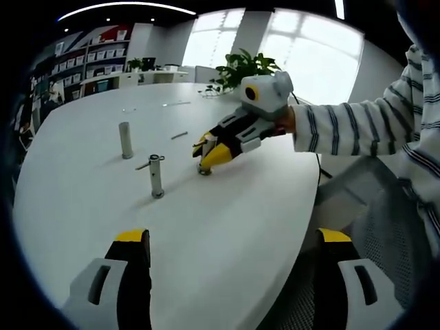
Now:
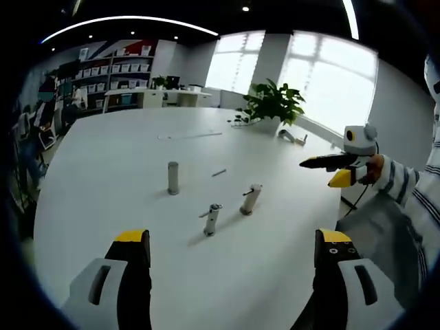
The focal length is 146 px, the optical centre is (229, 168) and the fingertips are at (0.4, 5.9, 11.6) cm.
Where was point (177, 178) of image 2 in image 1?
[129, 139]
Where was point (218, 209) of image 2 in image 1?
[158, 159]
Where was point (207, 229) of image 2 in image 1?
[154, 190]
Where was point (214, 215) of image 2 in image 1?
[155, 168]
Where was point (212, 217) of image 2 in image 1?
[152, 171]
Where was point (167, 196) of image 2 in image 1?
[120, 162]
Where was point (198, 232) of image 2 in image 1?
[146, 195]
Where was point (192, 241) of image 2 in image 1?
[138, 205]
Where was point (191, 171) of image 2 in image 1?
[150, 136]
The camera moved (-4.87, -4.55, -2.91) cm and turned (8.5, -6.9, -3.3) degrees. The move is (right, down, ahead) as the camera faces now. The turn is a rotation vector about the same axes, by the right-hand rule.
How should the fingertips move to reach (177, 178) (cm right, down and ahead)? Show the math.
Same point in image 1: (129, 139)
Lens distortion: too large to triangulate
Depth: about 26.5 cm
Right of the camera: about -10.0 cm
Down from the camera: about 1.8 cm
Offset = (right, down, depth) - fingertips = (-10.0, 1.8, 26.5) - (0.4, 5.9, 11.6) = (-10.4, -4.1, 14.9) cm
Would the fingertips close on that exact spot? no
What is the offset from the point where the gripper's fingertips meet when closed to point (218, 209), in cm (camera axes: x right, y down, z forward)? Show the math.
Same point in image 1: (158, 159)
Lens distortion: too large to triangulate
Depth: about 19.0 cm
Right of the camera: about -1.6 cm
Down from the camera: about 5.5 cm
Offset = (right, down, depth) - fingertips = (-1.6, 5.5, 19.0) - (0.4, 5.9, 11.6) = (-2.0, -0.4, 7.4) cm
Would the fingertips close on that exact spot? no
